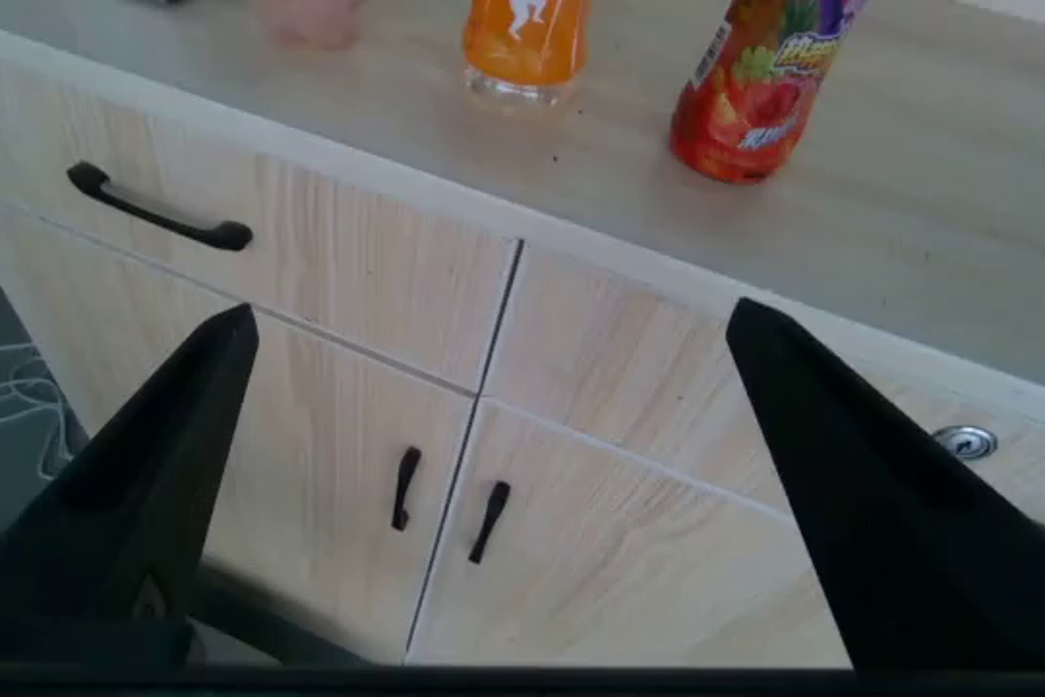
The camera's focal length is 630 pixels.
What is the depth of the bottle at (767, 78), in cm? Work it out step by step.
Actual span ≈ 5.4 cm
Edge pixels: (709, 50), (814, 101)
Span in the image = √((814 − 709)² + (101 − 50)²) = 117 px
Depth = focal length × actual span ÷ span in the image = 630 × 5.4 ÷ 117 = 29.1 cm
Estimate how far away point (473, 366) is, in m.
0.41
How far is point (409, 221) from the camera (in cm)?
33.5
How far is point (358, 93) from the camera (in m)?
0.35
